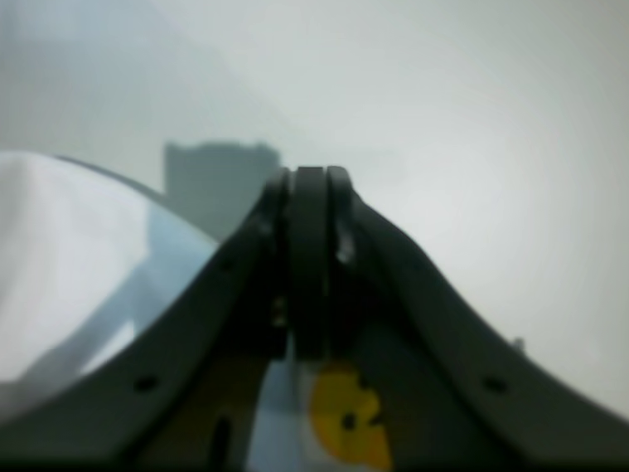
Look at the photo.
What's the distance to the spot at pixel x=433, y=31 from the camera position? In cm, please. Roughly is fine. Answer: Somewhere near 13 cm.
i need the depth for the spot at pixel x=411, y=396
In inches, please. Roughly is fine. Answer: 3 in from the camera.
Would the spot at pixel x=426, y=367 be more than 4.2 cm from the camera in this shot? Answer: Yes.
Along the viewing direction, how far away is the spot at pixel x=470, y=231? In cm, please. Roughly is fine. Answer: About 14 cm from the camera.
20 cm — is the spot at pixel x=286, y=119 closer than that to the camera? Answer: Yes.
